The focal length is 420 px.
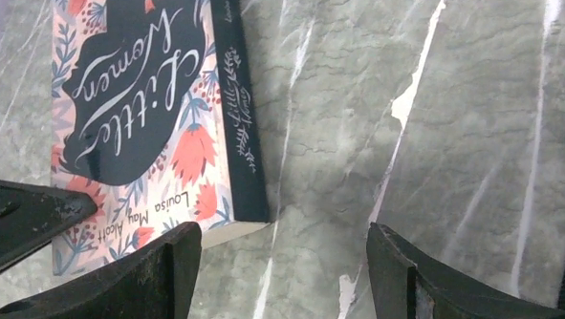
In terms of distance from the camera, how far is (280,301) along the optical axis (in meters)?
0.173

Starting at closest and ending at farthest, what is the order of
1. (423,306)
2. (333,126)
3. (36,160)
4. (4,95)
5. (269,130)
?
(423,306) → (333,126) → (269,130) → (36,160) → (4,95)

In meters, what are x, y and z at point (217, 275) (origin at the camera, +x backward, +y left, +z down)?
(-0.199, 0.031, 0.056)

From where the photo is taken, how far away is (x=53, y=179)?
10.18 inches

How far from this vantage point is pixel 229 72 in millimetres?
196

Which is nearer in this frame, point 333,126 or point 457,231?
point 457,231

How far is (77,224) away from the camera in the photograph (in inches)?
9.12

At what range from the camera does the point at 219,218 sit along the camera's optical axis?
0.171 metres

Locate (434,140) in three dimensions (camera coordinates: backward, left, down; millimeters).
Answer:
(-145, -54, -7)

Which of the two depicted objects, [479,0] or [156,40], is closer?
[479,0]

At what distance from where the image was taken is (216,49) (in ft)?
0.645

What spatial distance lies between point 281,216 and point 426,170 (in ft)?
0.218

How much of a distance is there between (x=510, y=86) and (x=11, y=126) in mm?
430

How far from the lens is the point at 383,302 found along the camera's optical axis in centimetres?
11.8

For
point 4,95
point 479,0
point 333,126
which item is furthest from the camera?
point 4,95

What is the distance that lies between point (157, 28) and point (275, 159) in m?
0.104

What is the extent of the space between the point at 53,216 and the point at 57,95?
0.325 feet

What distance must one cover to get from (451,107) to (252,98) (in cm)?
9.4

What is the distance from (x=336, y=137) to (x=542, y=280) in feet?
0.292

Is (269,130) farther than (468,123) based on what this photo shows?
Yes

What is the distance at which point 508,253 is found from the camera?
12.3cm

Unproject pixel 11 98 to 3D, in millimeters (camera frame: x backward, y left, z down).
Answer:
(-420, 266, -59)

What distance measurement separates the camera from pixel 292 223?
177mm
